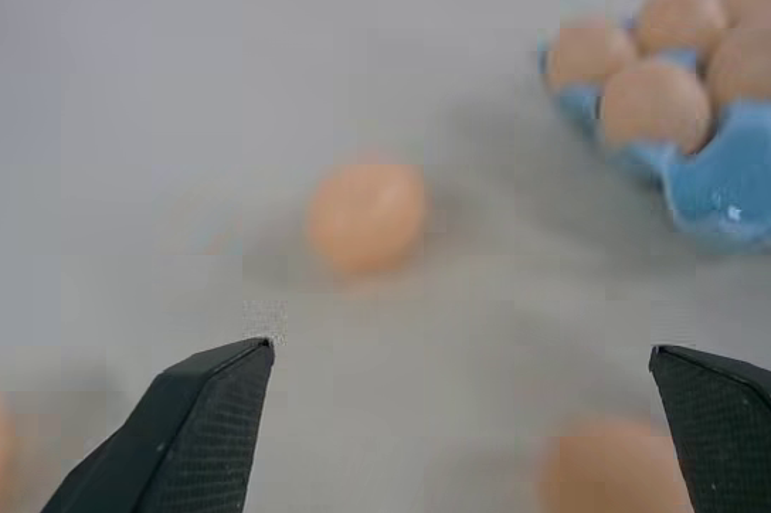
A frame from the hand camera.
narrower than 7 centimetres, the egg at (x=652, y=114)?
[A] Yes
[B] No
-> A
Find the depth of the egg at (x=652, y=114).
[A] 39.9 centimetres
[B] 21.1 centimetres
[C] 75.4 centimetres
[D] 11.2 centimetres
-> B
